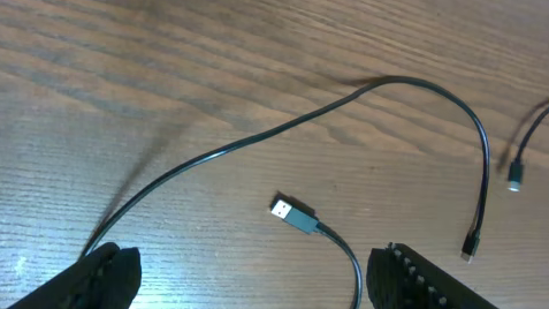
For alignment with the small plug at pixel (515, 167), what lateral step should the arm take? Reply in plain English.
The left/right gap between the gripper fingers and the small plug at pixel (515, 167) measures 10 inches to the right.
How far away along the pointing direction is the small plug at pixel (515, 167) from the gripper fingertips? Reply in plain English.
Looking down the gripper's axis, the fingertips are behind the small plug at pixel (515, 167) by 10 inches.
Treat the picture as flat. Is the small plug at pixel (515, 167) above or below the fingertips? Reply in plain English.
The small plug at pixel (515, 167) appears above the fingertips in the picture.
